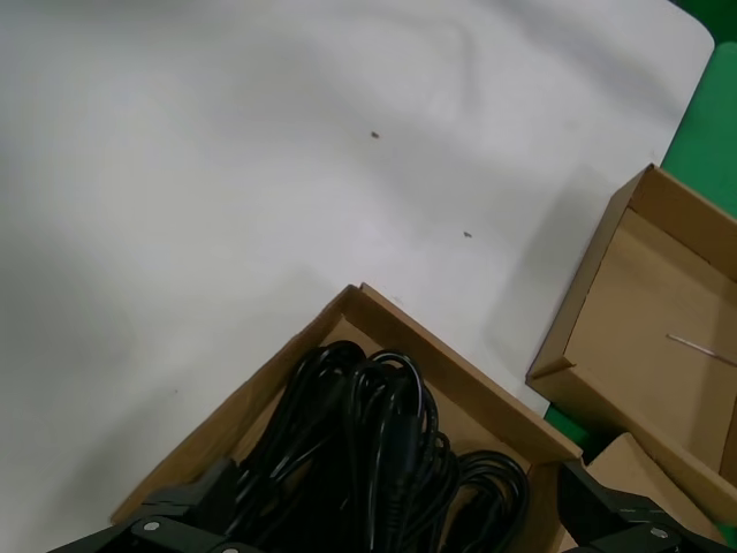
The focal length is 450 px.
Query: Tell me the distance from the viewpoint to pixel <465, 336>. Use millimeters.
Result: 355 mm
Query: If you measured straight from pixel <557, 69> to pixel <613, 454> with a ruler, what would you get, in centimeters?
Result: 44.0 cm
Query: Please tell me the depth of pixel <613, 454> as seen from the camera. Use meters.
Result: 0.296 m
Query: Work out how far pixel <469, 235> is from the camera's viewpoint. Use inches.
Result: 15.7 in
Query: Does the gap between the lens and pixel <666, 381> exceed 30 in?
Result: no
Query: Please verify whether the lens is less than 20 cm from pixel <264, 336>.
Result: no
